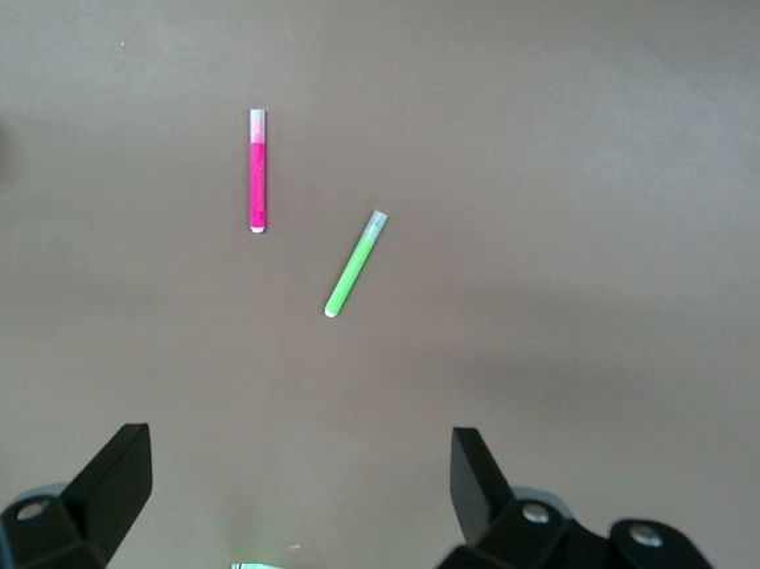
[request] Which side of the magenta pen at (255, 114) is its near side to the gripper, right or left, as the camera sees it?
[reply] right
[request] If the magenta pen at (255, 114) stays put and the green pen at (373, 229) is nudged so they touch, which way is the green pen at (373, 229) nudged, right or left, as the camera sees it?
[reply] left
